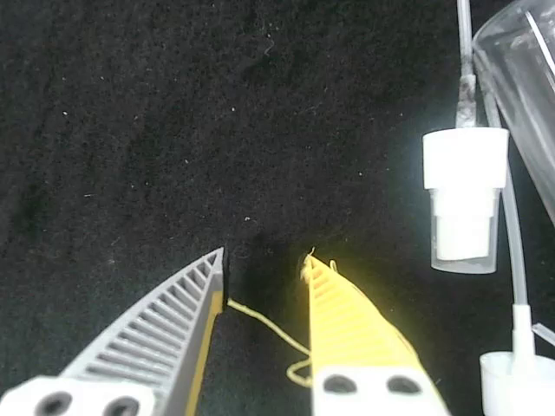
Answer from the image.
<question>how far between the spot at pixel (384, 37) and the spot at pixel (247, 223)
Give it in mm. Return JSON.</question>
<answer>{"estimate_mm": 80}</answer>
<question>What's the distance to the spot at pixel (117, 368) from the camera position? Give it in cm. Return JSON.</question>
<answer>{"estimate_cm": 8.0}</answer>
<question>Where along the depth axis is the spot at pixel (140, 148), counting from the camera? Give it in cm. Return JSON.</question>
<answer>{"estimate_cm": 14.4}</answer>
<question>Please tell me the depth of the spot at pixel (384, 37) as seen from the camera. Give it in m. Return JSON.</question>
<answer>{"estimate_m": 0.137}</answer>
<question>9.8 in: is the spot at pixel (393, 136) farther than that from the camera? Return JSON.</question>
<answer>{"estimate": false}</answer>
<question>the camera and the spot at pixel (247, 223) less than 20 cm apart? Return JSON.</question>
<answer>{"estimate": true}</answer>
